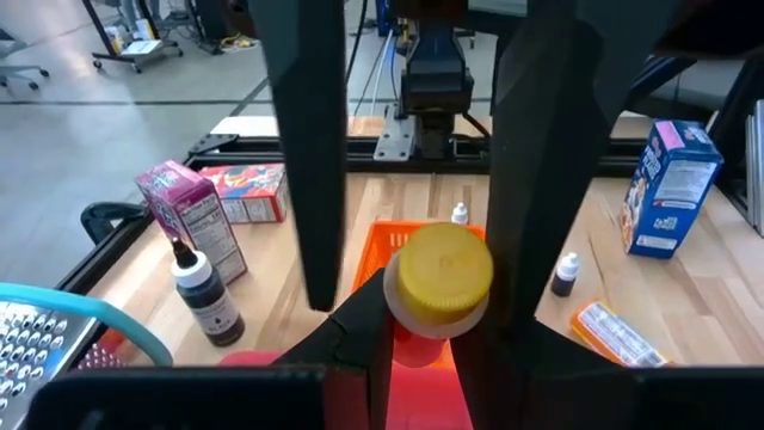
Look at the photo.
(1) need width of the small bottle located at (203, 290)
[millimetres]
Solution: 31 millimetres
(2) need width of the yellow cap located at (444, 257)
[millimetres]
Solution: 16 millimetres
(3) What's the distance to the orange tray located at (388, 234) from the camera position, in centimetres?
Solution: 38.8 centimetres
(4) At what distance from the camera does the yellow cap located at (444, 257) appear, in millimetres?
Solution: 66 millimetres
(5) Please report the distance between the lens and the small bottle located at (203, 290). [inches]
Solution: 12.3 inches
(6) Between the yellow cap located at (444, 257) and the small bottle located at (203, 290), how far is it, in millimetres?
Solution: 296 millimetres
